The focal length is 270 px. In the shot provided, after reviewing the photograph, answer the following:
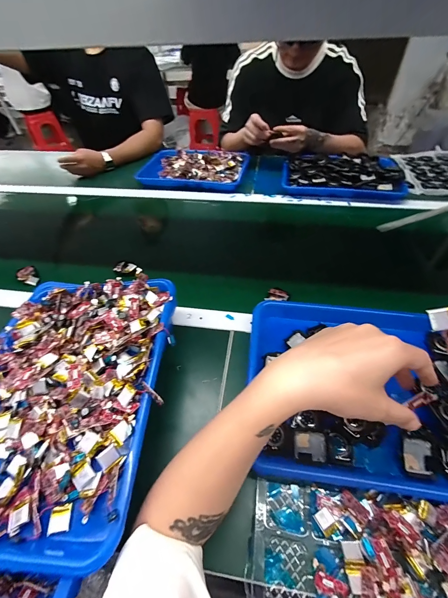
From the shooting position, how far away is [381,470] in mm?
313

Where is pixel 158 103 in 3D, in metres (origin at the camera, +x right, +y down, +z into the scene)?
(-0.246, -0.739, 1.023)

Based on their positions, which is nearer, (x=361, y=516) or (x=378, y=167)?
(x=361, y=516)

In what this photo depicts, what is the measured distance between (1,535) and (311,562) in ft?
0.993

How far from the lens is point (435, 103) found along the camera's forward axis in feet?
5.722

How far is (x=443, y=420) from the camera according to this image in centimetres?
32.6

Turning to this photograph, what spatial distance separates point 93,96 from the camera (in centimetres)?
103.8

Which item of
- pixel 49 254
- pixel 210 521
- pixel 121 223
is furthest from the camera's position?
pixel 121 223

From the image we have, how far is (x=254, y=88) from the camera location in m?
0.941

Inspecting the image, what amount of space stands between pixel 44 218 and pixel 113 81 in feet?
2.076

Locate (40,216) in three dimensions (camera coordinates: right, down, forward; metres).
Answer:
(-0.812, -0.367, 1.201)

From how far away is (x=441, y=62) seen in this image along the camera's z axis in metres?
1.635

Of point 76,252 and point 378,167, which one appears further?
point 76,252

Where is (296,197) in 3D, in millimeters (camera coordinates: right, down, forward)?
(201, -281, 755)

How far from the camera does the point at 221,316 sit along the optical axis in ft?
1.604

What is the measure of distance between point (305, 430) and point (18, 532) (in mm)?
312

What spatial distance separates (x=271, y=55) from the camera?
87.3 centimetres

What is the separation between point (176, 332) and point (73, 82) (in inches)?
44.30

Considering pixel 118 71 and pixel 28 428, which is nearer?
pixel 28 428

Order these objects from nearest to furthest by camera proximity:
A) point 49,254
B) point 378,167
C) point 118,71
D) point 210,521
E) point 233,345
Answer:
point 210,521 < point 233,345 < point 378,167 < point 118,71 < point 49,254

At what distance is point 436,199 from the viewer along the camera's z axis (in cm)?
66.7

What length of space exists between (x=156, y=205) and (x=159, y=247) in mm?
230

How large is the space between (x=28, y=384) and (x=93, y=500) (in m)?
0.161
